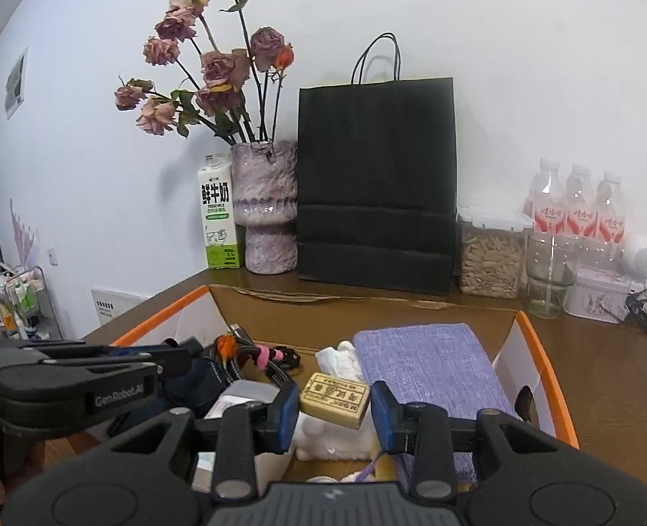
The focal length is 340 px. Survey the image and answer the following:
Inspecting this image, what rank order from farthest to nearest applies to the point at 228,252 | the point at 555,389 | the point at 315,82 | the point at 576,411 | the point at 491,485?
the point at 228,252
the point at 315,82
the point at 576,411
the point at 555,389
the point at 491,485

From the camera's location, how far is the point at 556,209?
0.452 m

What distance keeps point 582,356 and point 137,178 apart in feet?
3.513

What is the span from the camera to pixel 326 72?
23.08 inches

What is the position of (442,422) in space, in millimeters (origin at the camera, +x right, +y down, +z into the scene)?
(31, 41, 79)

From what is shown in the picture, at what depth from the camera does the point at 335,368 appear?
0.793 ft

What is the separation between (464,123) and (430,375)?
0.484 meters

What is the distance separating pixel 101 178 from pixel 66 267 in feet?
1.816

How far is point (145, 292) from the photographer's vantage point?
98.2 centimetres

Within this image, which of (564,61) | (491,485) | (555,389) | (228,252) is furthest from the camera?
(228,252)

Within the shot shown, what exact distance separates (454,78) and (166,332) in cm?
58.1

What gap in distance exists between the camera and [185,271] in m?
0.877

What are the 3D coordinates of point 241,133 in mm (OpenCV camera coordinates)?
(-143, -229, 557)

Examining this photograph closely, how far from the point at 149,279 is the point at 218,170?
1.691ft

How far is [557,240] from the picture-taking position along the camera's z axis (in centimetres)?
43.1

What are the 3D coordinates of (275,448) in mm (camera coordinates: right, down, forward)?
(-15, 54, 88)

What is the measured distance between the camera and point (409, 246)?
1.657 feet

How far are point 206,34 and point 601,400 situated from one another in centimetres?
97.5

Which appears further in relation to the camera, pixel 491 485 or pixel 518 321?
pixel 518 321

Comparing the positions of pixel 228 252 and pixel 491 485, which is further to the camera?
pixel 228 252

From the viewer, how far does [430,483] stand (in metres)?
0.052

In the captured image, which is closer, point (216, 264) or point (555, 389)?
point (555, 389)

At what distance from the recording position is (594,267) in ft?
1.393
